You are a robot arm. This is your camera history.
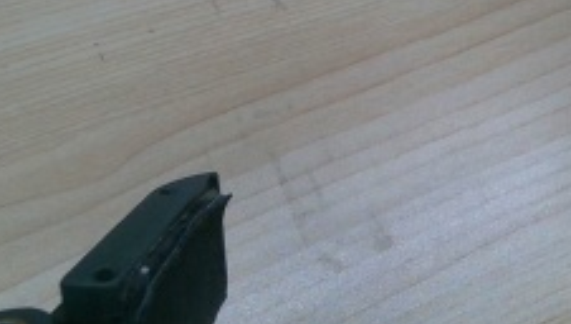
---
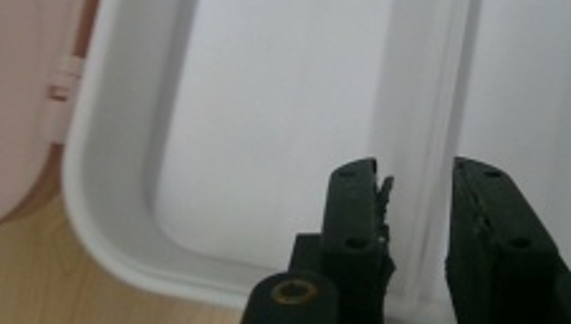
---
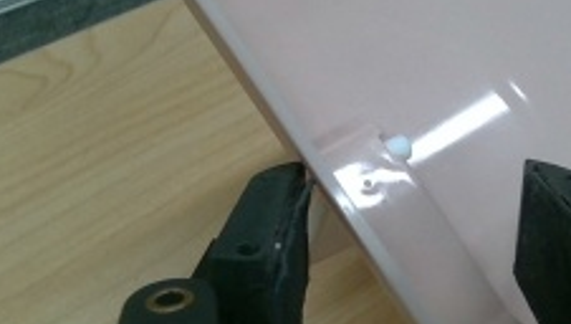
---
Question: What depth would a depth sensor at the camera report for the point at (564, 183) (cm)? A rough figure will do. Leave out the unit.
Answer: 8

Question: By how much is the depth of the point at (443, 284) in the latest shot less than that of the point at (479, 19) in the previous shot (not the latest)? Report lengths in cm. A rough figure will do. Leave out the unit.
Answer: 5

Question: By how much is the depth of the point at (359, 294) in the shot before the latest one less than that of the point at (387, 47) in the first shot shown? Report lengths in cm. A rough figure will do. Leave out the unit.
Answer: 11

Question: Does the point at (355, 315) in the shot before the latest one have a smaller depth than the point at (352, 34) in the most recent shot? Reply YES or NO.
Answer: YES

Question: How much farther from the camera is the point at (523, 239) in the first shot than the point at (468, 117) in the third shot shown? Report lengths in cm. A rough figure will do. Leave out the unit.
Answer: 3

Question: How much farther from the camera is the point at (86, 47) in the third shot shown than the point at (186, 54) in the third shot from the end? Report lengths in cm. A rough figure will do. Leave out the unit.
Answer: 7

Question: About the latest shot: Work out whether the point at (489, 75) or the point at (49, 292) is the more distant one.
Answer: point at (49, 292)

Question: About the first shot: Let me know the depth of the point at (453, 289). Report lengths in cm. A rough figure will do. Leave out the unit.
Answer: 15

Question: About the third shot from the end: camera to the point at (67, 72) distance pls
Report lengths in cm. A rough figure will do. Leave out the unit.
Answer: 20

